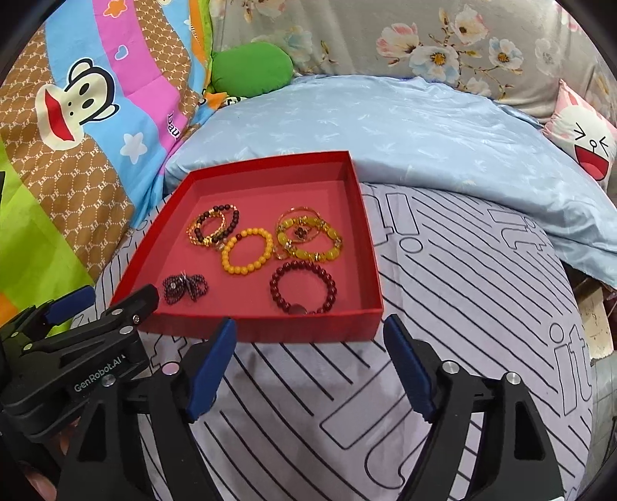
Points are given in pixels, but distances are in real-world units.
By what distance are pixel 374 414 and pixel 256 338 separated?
108 millimetres

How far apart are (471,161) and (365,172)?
190mm

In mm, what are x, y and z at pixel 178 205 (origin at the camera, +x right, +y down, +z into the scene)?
(-183, -75, 293)

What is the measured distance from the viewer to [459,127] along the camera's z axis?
40.8cm

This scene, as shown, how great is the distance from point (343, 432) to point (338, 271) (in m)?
0.144

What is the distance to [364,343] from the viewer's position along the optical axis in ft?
0.586

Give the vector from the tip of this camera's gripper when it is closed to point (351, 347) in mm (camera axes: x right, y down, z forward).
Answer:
(32, 33, 48)

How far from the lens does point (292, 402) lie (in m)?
0.153

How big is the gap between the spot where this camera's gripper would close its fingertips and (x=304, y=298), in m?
0.083

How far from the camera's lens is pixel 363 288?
0.206 metres

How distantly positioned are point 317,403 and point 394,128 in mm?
453

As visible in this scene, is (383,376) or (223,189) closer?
(383,376)

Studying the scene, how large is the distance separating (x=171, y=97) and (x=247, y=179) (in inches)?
13.37

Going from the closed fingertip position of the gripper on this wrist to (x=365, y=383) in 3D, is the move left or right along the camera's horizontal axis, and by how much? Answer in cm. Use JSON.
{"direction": "right", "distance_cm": 4.1}

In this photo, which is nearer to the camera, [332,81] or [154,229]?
[154,229]

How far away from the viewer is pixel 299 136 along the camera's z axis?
38.1 cm

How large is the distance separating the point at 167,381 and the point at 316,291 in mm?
164

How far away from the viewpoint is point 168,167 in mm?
394

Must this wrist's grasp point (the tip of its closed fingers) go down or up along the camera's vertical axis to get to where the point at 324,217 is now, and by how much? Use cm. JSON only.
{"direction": "up", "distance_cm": 8.6}

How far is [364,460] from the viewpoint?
118 mm

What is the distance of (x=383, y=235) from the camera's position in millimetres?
253

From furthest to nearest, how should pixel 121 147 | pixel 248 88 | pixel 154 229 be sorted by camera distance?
pixel 248 88 → pixel 121 147 → pixel 154 229

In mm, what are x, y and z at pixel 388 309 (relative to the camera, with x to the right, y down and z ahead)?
(68, 43, 195)

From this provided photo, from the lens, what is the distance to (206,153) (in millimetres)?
387

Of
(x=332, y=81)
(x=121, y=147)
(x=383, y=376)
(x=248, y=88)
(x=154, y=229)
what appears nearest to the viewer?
(x=383, y=376)

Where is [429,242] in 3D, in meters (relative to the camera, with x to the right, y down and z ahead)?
(0.131, -0.019, 0.239)

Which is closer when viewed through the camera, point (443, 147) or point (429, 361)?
point (429, 361)
